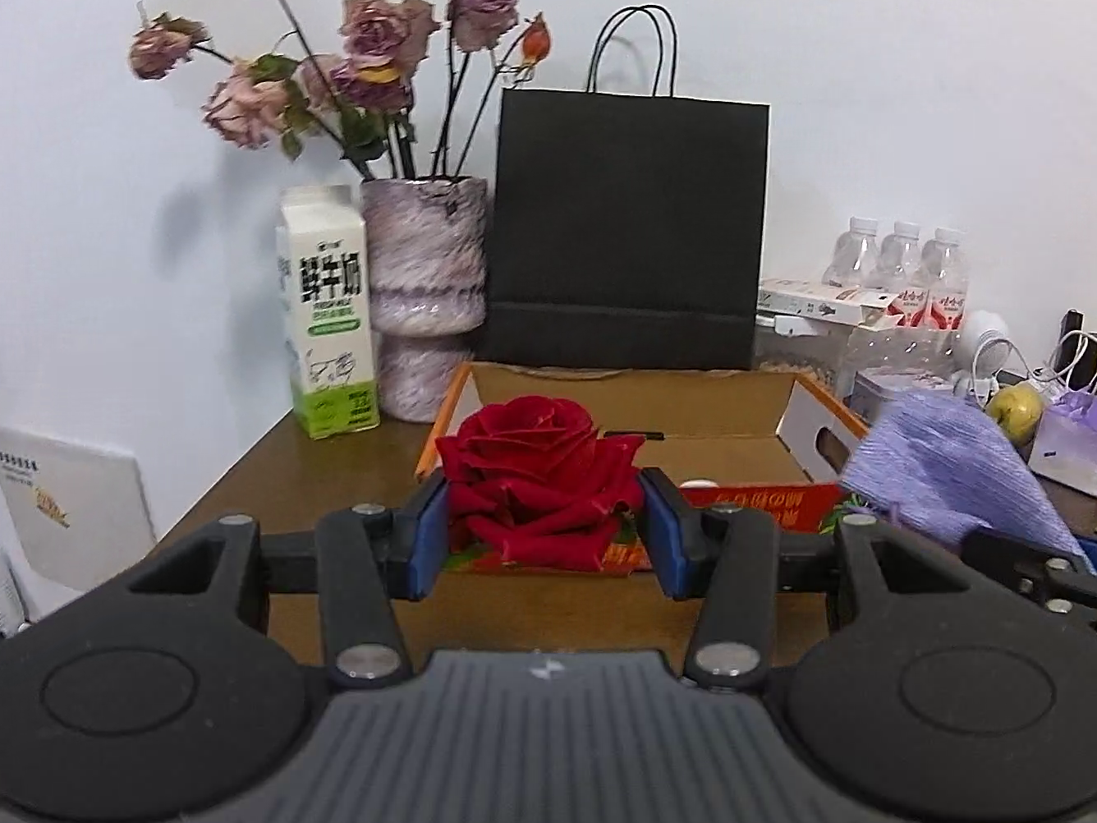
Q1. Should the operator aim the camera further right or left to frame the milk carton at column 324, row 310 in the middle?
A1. Left

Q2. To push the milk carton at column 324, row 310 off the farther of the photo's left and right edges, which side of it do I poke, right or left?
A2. Left

